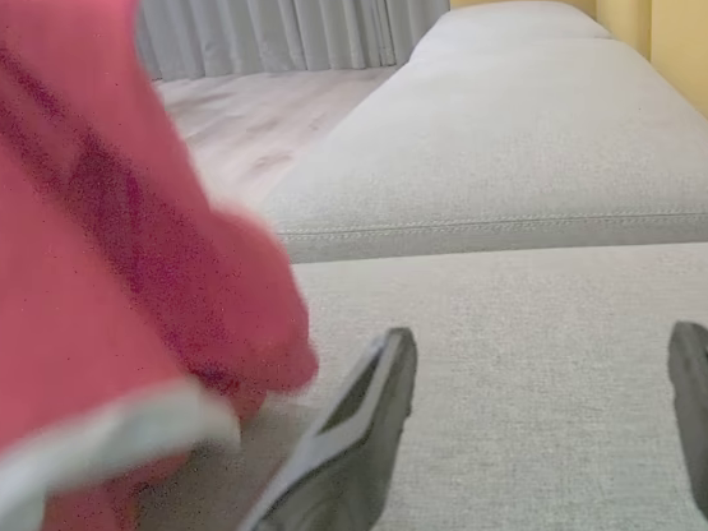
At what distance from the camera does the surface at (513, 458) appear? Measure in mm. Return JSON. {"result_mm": 231}
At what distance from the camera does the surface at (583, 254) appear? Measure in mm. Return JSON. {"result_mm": 402}
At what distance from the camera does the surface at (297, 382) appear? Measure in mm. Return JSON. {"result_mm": 256}
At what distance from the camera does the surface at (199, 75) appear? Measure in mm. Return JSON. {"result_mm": 4015}
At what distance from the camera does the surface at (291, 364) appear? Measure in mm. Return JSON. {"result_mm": 249}
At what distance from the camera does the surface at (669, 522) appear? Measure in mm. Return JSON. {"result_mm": 189}
